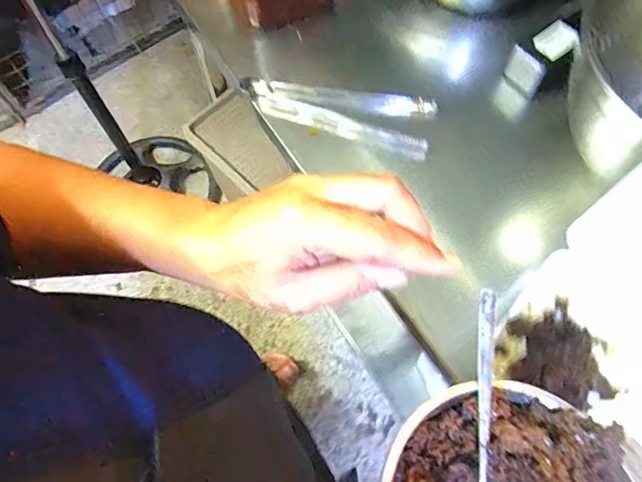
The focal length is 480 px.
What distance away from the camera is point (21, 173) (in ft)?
0.956

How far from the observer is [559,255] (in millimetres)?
485

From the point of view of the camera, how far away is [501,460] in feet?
1.064

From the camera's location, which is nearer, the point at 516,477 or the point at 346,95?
the point at 516,477

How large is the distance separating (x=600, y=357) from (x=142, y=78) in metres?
1.547

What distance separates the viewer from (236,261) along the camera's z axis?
0.252m

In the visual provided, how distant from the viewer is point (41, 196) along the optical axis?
28.7 cm

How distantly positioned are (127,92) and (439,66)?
1142 mm

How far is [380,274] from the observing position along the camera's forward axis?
25.8 centimetres

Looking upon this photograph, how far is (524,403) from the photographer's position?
0.331 m

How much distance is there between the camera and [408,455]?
0.328 m

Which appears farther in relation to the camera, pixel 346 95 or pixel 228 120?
pixel 228 120

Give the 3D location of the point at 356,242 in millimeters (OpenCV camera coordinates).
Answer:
(18, 1, 237)

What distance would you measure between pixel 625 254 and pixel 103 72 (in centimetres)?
172.0

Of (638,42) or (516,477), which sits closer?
(516,477)

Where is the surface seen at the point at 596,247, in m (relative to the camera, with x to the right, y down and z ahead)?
(0.271, 0.006, 0.471)

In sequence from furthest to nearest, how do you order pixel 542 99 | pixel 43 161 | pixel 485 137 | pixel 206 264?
pixel 485 137, pixel 542 99, pixel 43 161, pixel 206 264

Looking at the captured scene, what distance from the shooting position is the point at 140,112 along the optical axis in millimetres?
1545

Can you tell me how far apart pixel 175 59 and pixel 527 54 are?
1.289 m

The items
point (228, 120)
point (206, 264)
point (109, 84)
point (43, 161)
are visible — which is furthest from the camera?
point (109, 84)

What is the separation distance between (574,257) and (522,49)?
282mm

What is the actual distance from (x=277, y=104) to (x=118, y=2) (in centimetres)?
135.6

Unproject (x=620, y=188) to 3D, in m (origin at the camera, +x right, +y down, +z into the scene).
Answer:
(0.286, -0.050, 0.458)
